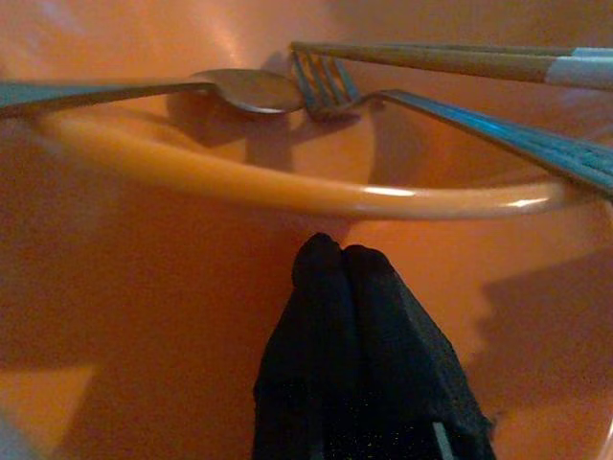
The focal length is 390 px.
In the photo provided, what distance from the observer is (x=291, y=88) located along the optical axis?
136 mm

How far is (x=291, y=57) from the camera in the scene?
0.14 meters

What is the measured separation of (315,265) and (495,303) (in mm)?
59

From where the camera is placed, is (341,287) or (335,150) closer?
(341,287)

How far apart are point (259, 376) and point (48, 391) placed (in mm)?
49

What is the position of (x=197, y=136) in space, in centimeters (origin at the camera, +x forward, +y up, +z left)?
(11.8, 2.9, 3.4)

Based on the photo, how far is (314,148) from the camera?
0.13 m

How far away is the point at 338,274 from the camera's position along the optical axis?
76mm

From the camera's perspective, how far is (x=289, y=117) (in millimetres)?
134

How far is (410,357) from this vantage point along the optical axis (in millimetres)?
61

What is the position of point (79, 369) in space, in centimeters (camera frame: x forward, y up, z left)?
(8.2, -3.0, 4.9)

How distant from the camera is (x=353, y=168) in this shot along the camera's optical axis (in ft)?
0.43

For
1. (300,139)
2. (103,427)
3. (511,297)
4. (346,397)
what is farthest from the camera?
(300,139)

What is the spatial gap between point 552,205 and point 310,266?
45 mm

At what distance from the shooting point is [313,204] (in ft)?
0.22

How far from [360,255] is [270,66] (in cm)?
9.4

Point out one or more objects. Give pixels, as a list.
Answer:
- spoon (240,89)
- fork (330,84)

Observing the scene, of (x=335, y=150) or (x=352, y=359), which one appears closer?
(x=352, y=359)
